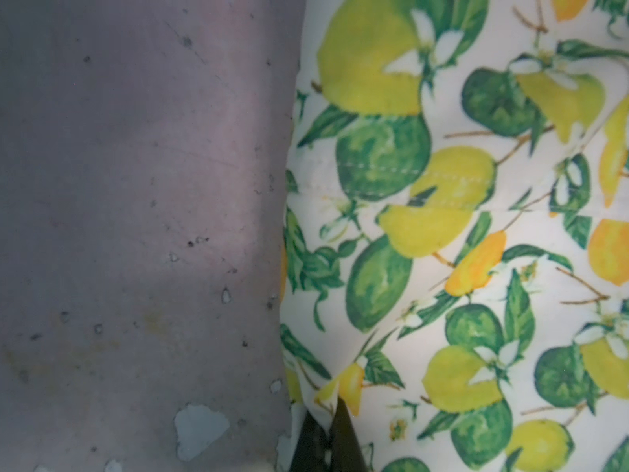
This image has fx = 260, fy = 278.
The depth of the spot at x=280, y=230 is 9 cm.
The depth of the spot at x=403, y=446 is 9 cm.
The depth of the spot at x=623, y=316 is 9 cm.
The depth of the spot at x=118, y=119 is 9 cm.
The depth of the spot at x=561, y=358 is 9 cm.
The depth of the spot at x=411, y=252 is 7 cm.
